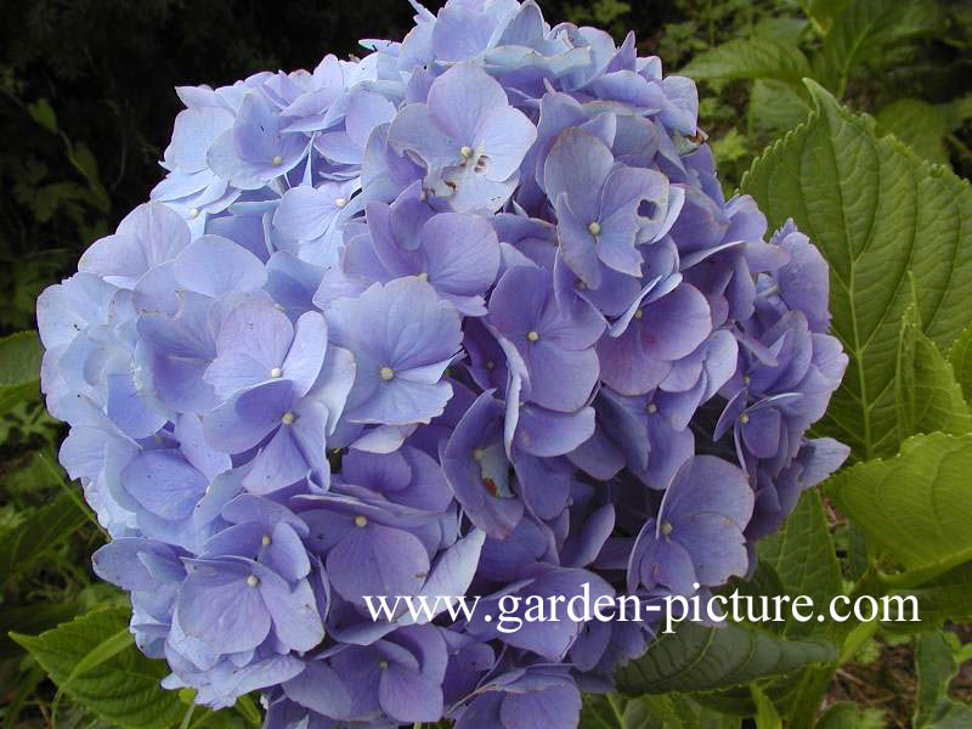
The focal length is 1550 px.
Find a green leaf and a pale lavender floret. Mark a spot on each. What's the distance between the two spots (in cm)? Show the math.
Green leaf: pixel (715, 659), depth ~ 40.8 cm
Pale lavender floret: pixel (465, 139), depth ~ 38.5 cm
Difference across the image ~ 14.9 cm
Depth difference = 40.8 - 38.5 = 2.3 cm
Straight-line distance = sqrt(difference across the image**2 + depth difference**2) = sqrt(14.9**2 + 2.3**2) = 15.1 cm
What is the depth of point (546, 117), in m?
0.383
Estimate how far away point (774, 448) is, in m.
0.395
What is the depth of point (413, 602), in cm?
36.2
